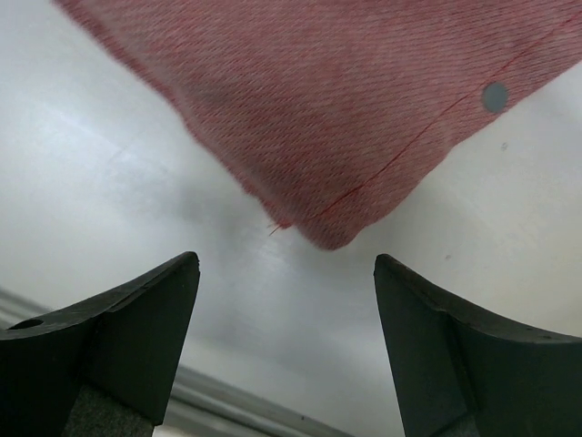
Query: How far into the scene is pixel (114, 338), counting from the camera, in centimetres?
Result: It's 8.3 cm away.
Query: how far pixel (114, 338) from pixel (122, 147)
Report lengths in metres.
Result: My estimate is 0.094 m.
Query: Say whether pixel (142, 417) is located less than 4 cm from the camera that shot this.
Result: Nope.
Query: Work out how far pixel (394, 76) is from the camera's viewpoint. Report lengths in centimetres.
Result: It's roughly 14.8 cm from the lens.
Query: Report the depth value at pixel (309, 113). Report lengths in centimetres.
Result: Pixel (309, 113) sits about 14.8 cm away.
